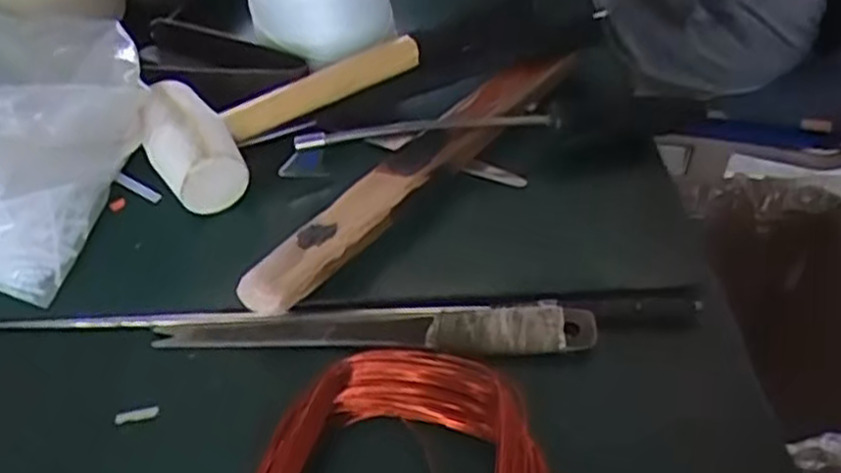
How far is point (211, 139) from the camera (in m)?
0.441
